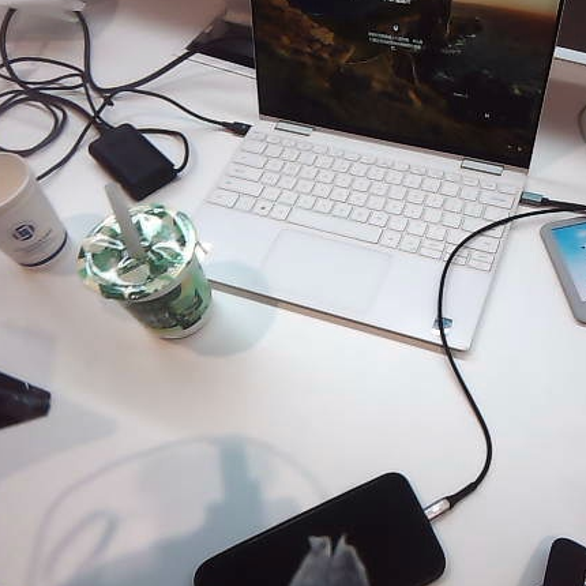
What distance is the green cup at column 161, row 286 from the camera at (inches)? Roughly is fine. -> 18 inches
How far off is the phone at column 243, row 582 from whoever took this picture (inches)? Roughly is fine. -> 17 inches
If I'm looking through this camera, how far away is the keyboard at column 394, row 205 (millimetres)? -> 602 millimetres
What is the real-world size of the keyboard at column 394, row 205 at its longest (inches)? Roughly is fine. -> 11 inches
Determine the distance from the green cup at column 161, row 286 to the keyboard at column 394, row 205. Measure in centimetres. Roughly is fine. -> 24 centimetres
